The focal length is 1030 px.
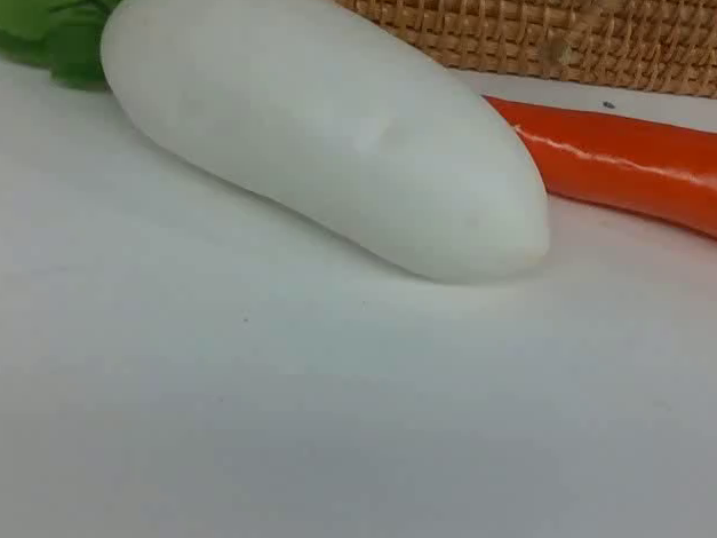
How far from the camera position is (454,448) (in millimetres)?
243

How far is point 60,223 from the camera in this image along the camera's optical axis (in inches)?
10.35

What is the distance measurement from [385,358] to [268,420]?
36mm

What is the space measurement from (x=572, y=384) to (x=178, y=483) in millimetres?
103

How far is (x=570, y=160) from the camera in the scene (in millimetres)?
297

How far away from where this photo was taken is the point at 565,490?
9.53 inches

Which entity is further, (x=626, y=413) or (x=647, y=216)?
(x=647, y=216)

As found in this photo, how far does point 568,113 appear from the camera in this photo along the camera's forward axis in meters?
0.30

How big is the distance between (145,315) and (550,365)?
0.336ft

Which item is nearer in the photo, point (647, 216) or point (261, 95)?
point (261, 95)

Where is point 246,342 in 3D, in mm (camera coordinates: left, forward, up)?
(26, 251, -18)

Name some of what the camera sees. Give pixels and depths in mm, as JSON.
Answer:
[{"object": "green-leaved white radish", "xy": [326, 121], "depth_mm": 260}]

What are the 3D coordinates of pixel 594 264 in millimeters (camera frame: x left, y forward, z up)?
(-69, 299, 1)

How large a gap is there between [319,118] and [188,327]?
6.1cm

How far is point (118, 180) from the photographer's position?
0.28m

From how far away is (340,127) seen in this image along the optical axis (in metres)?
0.26

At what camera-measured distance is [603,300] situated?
28.9 cm

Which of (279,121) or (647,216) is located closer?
(279,121)
